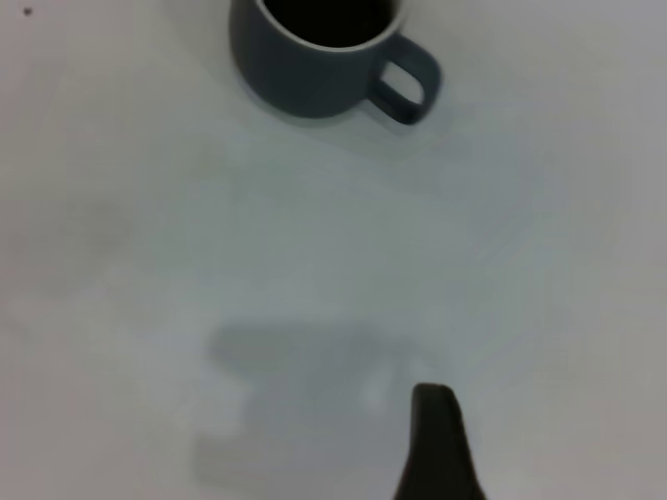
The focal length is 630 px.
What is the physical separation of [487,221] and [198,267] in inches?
7.48

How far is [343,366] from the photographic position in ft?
1.259

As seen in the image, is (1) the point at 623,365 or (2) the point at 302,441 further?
(1) the point at 623,365

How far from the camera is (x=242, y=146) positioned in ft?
1.294

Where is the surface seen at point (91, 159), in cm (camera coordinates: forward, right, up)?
(37.3, -13.8, 5.6)

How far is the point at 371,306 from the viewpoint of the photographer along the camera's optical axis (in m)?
0.394

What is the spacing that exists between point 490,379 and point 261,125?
0.216m

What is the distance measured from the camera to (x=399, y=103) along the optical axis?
0.409m

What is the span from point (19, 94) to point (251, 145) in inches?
5.36

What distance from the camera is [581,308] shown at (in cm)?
42.4

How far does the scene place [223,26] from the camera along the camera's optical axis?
405 millimetres

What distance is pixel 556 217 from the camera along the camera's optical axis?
0.432m

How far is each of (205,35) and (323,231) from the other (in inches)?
5.67

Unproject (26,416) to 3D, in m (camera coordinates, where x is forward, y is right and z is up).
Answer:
(0.342, -0.161, -0.086)

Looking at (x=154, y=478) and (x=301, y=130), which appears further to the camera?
(x=301, y=130)

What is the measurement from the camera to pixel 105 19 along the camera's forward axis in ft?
1.280

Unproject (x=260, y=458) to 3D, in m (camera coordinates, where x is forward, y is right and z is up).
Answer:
(0.364, -0.039, -0.117)

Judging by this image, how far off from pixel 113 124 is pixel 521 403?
0.305 metres

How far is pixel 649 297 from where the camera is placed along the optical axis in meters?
0.437

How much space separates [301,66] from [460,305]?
179 mm
